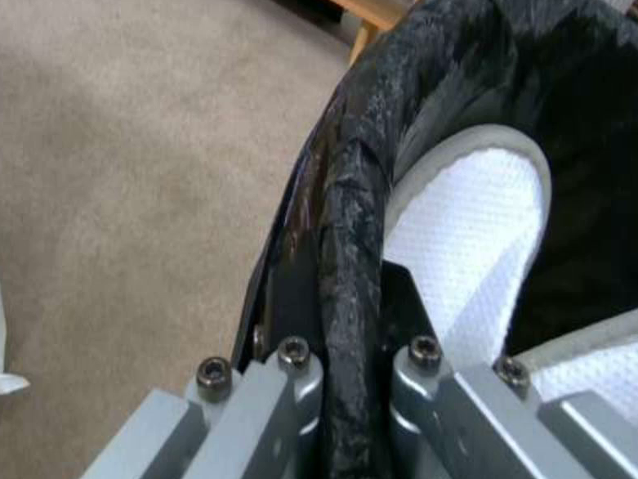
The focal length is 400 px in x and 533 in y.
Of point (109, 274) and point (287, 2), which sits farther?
point (287, 2)

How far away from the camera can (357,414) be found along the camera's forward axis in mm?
85

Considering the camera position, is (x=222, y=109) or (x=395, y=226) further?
(x=222, y=109)

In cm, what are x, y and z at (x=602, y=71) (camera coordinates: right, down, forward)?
(11.2, -5.0, 16.6)

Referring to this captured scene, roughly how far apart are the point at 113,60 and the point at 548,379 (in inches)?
41.91

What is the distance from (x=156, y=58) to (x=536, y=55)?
106.9cm

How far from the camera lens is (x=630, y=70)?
6.47 inches

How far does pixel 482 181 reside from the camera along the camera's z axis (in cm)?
17.9

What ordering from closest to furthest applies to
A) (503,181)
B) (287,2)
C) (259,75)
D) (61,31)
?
(503,181), (61,31), (259,75), (287,2)

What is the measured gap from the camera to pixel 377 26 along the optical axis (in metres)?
1.367

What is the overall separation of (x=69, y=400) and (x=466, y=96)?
0.531 metres

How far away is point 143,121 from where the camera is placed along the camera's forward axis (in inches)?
34.04

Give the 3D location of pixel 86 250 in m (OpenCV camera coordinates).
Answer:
(-0.375, 0.013, 0.621)

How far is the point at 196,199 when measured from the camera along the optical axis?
0.777 m

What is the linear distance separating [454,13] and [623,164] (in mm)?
118

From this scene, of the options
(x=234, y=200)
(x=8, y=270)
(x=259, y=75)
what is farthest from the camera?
(x=259, y=75)

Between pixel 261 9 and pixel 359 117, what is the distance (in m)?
1.516

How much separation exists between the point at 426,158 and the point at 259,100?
970 millimetres

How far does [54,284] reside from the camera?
0.567 m

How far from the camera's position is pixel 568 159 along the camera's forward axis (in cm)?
19.5

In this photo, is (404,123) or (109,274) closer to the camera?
(404,123)

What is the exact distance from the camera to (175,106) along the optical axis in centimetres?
93.8

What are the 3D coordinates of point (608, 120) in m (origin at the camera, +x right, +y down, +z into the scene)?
(0.124, -0.038, 0.180)
